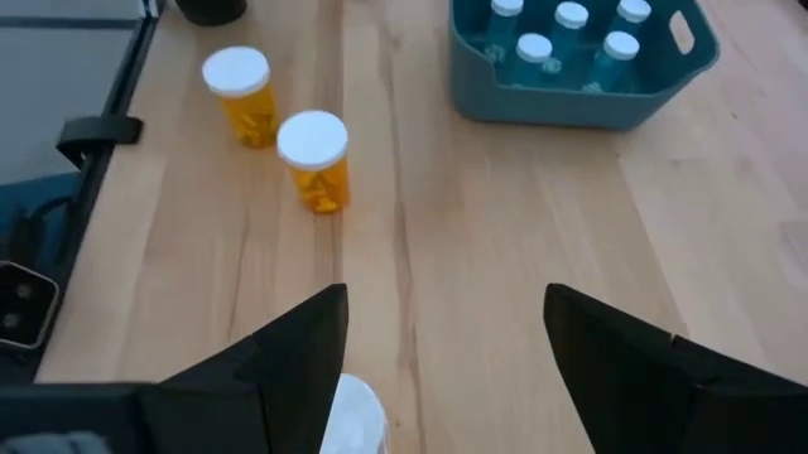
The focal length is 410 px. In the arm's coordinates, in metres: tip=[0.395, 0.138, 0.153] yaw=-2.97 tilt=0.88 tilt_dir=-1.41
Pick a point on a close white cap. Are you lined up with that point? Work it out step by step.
Close white cap: pixel (236, 67)
Spot straight below the gripper: (419, 389)
Error right in the picture ≈ -0.129 m
Error up in the picture ≈ 0.202 m
Picture right, in the arm's axes = (cos(yaw), sin(yaw)) = (cos(-2.97), sin(-2.97)) = (-0.985, -0.171)
Picture up, in the arm's axes = (-sin(yaw), cos(yaw)) = (0.171, -0.985)
Move = error right * picture right + error up * picture up = -0.129 * (-0.985, -0.171) + 0.202 * (0.171, -0.985) = (0.162, -0.177) m
Target = tip + move = (0.395, 0.138) + (0.162, -0.177) = (0.557, -0.039) m
Distance to move = sqrt(0.162^2 + (-0.177)^2) = 0.240 m
Lined up (within 0.02 m)? 0.240 >= 0.02, so no
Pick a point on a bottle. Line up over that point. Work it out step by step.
Bottle: pixel (621, 44)
Spot straight below the gripper: (419, 389)
Error right in the picture ≈ 0.163 m
Error up in the picture ≈ 0.251 m
Picture right, in the arm's axes = (cos(yaw), sin(yaw)) = (cos(-2.97), sin(-2.97)) = (-0.985, -0.171)
Picture up, in the arm's axes = (-sin(yaw), cos(yaw)) = (0.171, -0.985)
Move = error right * picture right + error up * picture up = 0.163 * (-0.985, -0.171) + 0.251 * (0.171, -0.985) = (-0.118, -0.275) m
Target = tip + move = (0.395, 0.138) + (-0.118, -0.275) = (0.277, -0.137) m
Distance to move = sqrt((-0.118)^2 + (-0.275)^2) = 0.299 m
Lined up to begin with (within 0.02 m)? 0.299 >= 0.02, so no
